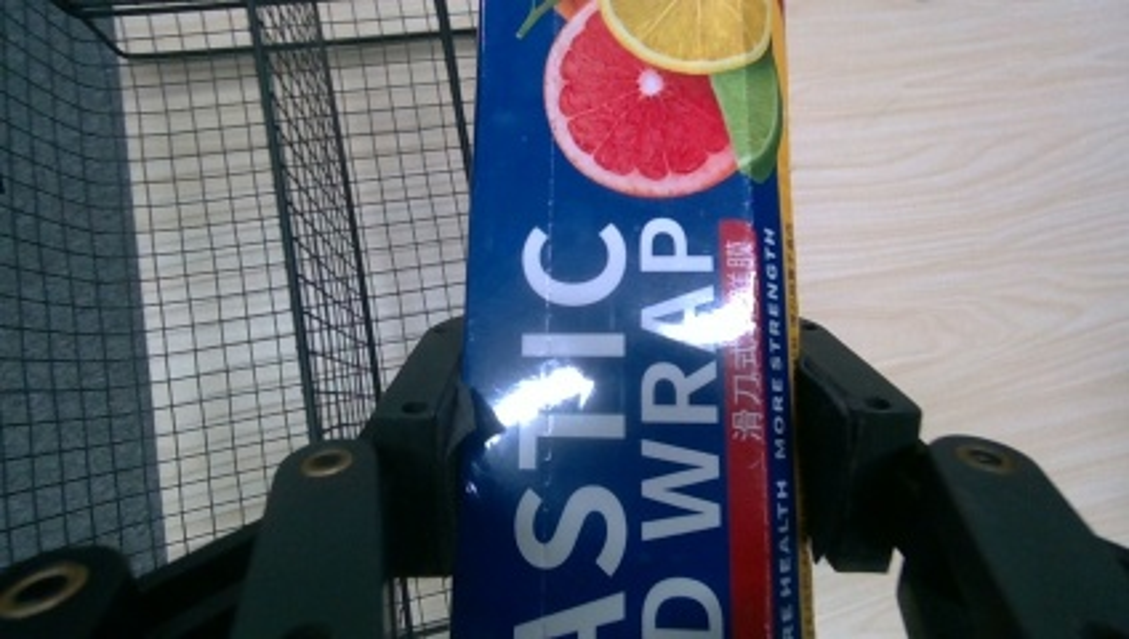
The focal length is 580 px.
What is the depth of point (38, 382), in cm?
23.6
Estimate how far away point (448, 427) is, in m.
0.077
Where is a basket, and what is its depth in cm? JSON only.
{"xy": [238, 139], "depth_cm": 34.0}
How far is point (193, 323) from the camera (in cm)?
32.4
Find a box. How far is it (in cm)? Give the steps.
Pixel: (629, 523)
Opposite edges: (467, 319), (794, 319)
Size in pixels = 794 - 467 = 327 px
True size ≈ 4.7 cm
Distance = focal length * true size / size in pixels = 580 * 4.7 / 327 = 8.3 cm
